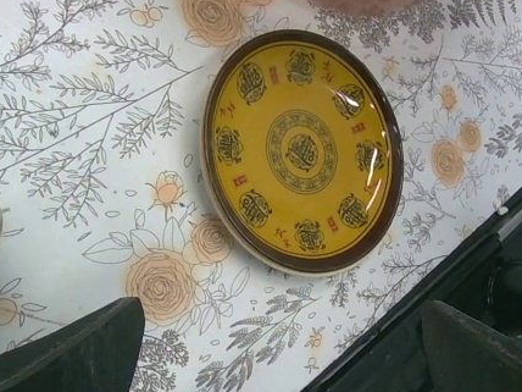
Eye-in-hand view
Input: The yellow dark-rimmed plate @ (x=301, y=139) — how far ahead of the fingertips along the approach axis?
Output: 6.8 in
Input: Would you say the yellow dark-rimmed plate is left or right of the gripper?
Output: right
